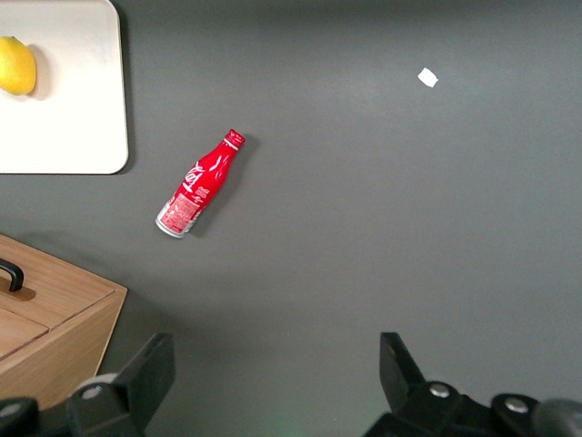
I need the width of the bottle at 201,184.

5 cm

